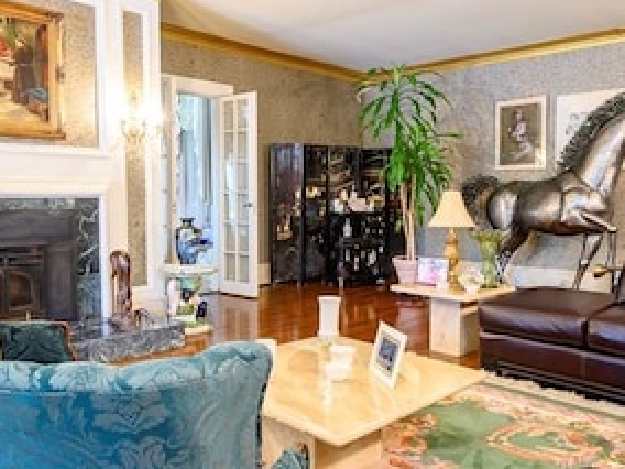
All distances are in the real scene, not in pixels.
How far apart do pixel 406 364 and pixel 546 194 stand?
3510 millimetres

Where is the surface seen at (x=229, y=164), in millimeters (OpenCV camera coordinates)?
(-892, -780, 6579)

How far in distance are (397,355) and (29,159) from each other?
3.12 m

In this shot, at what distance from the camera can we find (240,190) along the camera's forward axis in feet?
21.6

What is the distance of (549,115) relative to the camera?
602 cm

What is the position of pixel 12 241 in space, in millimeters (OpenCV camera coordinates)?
(-1981, 46, 4018)

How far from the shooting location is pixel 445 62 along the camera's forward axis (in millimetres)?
6798

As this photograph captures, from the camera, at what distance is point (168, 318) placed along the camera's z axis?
14.6 feet

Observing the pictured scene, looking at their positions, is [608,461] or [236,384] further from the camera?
[608,461]

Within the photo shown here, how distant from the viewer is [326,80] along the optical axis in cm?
739

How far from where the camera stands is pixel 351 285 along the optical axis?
271 inches

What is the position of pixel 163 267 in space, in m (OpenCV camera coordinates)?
(-1.17, 0.27, 4.78)

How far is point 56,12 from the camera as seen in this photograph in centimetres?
420

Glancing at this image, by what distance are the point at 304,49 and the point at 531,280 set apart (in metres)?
3.53

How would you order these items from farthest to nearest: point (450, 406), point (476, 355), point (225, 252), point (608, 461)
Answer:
point (225, 252) → point (476, 355) → point (450, 406) → point (608, 461)

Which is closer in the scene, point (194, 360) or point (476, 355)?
point (194, 360)

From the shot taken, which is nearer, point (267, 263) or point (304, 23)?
point (304, 23)

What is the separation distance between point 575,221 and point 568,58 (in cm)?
185

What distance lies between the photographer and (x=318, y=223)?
268 inches

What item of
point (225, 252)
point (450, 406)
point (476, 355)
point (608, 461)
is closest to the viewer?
point (608, 461)

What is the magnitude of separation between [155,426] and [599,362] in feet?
9.16

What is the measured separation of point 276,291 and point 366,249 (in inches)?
50.9

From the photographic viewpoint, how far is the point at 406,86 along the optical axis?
23.8 ft
